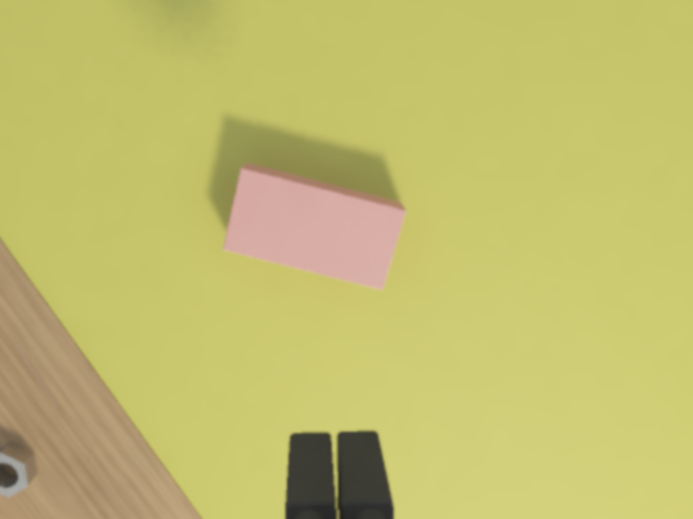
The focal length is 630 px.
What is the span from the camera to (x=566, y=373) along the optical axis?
0.906ft

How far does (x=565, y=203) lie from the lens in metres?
0.258

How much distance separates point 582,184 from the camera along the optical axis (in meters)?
0.257

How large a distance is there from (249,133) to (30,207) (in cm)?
9.6

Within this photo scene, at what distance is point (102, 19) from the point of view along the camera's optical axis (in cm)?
23.7

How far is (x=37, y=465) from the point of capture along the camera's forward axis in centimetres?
28.1

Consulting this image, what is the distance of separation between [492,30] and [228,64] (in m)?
0.101

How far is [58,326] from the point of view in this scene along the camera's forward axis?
0.869 ft

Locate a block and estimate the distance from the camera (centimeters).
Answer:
(313, 226), 23.8 centimeters

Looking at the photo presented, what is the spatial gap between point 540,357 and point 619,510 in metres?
0.085

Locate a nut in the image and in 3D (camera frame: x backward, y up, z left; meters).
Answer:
(2, 476), at (-0.277, -0.098, 0.155)

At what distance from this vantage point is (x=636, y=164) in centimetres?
25.5

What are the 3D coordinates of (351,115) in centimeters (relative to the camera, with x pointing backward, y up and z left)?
(-24.8, 5.7, -0.2)

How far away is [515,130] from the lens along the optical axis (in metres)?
0.251

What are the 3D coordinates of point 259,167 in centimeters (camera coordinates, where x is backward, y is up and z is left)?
(-24.5, 3.6, 3.4)
